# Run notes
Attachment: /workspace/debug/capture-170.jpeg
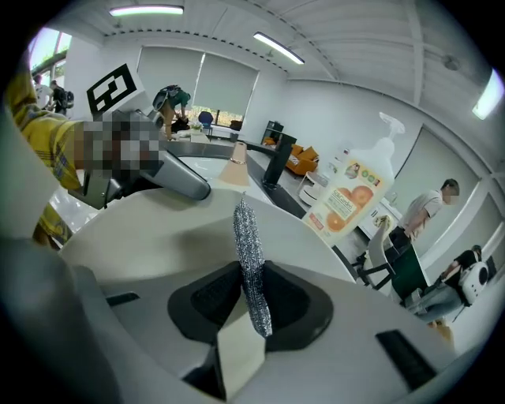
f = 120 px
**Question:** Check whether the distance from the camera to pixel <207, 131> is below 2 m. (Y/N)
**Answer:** N

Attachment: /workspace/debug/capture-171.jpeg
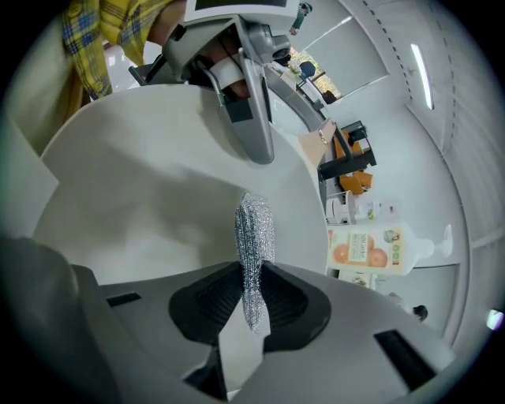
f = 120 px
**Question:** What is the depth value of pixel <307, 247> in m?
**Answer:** 0.15 m

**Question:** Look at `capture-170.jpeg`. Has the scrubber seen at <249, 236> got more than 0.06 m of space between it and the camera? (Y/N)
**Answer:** Y

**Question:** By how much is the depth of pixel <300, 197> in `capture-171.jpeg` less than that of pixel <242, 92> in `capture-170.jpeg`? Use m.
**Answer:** 2.62 m

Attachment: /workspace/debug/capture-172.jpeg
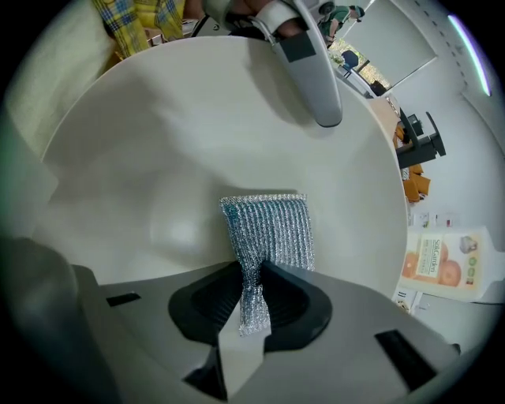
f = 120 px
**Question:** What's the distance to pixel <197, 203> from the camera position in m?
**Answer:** 0.09 m

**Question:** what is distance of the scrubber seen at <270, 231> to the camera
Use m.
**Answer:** 0.10 m

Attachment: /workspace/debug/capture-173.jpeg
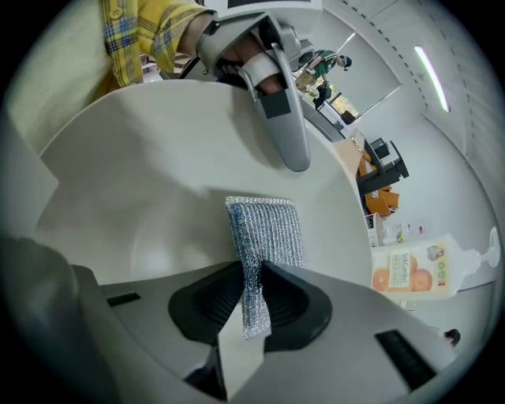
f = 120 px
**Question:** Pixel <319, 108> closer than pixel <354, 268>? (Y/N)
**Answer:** N

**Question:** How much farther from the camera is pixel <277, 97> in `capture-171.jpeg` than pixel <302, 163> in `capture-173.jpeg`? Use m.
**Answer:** 0.24 m

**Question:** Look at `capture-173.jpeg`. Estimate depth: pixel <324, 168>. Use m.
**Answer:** 0.12 m

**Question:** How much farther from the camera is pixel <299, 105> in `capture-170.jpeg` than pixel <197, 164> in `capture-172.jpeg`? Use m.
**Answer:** 2.60 m

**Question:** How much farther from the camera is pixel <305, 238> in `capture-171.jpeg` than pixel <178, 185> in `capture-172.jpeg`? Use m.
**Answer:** 0.07 m

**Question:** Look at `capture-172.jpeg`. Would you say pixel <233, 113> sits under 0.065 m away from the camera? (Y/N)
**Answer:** N

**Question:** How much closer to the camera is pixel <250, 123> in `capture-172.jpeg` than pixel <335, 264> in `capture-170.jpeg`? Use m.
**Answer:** 0.03 m

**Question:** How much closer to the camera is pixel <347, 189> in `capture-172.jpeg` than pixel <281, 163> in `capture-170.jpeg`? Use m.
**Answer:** 0.27 m

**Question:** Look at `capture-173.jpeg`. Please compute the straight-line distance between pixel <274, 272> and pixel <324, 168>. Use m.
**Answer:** 0.12 m

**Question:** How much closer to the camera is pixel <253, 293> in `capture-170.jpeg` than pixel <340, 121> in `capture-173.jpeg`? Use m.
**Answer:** 2.42 m

